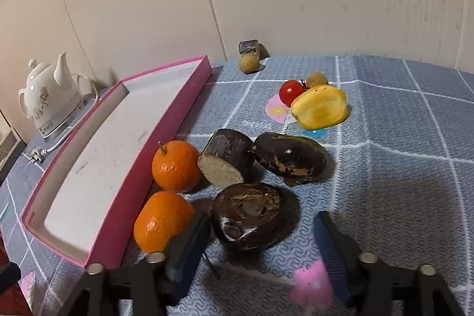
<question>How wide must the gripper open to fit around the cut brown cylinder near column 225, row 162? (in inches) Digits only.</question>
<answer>1.4</answer>
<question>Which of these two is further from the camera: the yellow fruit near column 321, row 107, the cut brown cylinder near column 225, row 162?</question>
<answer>yellow fruit</answer>
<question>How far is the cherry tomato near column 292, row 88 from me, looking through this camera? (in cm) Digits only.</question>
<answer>19.8</answer>
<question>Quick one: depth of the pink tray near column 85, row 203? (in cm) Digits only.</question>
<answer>16.9</answer>
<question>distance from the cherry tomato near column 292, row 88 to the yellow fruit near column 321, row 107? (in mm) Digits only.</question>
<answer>38</answer>
